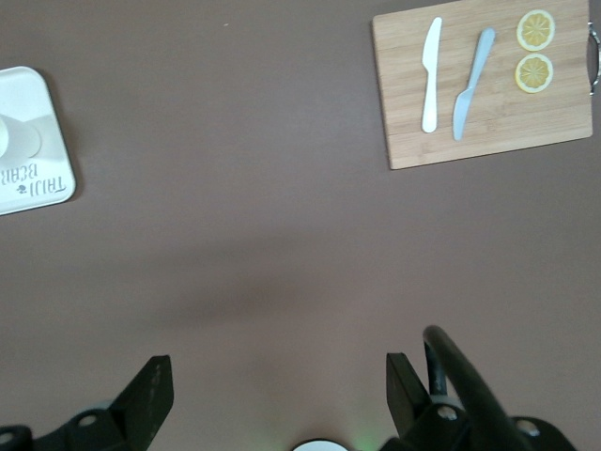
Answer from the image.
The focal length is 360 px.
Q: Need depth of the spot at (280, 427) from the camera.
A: 67.5 cm.
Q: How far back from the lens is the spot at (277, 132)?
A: 59.6 cm.
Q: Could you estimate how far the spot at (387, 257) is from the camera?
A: 62.6 cm.
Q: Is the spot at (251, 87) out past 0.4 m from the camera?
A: Yes.
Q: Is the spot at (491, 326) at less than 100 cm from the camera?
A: Yes.
